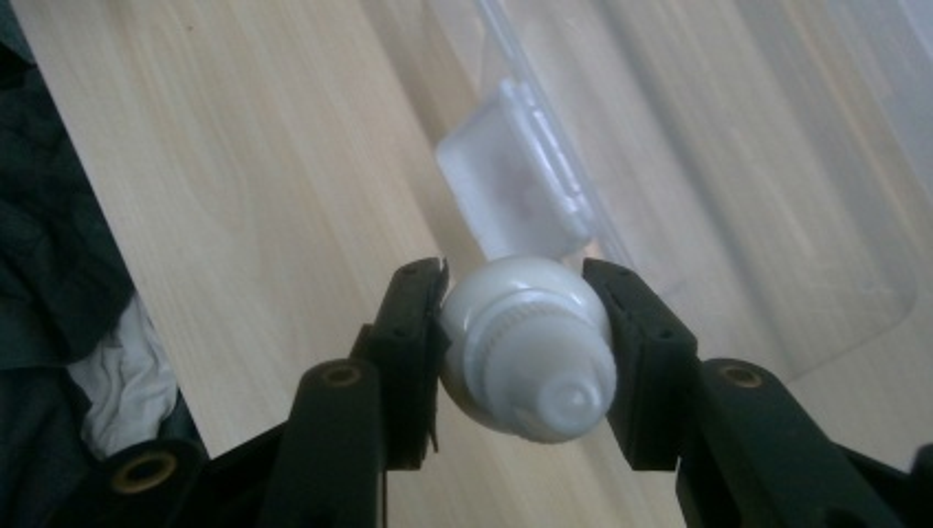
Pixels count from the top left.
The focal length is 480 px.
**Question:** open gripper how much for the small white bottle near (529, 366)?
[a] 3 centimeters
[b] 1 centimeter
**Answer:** [a] 3 centimeters

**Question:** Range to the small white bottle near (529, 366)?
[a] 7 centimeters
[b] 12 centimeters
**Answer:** [a] 7 centimeters

